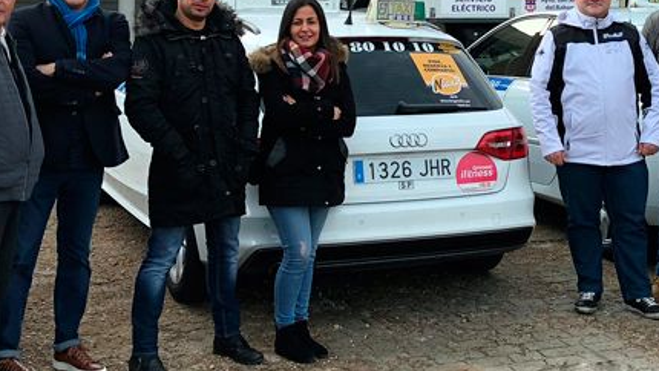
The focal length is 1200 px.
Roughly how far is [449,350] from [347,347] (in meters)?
0.50

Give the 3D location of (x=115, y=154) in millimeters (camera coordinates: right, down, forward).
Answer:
(-914, -134, 5236)

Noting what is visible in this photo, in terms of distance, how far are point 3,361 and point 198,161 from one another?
3.88 feet

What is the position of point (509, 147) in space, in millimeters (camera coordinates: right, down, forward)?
(936, -196, 6212)

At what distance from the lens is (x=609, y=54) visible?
6.25 m

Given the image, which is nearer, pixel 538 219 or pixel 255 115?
pixel 255 115

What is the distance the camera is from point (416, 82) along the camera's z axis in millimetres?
6222

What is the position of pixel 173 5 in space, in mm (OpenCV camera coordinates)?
(-681, -791, 5359)

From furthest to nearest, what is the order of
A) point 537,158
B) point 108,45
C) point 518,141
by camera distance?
point 537,158 > point 518,141 > point 108,45

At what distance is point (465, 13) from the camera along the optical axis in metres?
16.2

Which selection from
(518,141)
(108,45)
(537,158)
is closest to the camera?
(108,45)

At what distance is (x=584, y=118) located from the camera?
247 inches

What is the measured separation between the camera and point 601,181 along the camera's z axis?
6405 millimetres

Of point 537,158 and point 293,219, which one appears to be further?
point 537,158

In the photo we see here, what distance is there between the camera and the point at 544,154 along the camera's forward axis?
6.34 m

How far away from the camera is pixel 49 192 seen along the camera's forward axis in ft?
17.0

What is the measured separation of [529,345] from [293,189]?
146 cm

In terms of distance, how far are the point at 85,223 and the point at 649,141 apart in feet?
9.59

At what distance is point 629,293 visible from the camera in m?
6.43

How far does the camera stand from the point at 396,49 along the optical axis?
635cm

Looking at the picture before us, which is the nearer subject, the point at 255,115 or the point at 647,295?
the point at 255,115

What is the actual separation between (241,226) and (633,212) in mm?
2138

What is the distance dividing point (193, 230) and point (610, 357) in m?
2.17
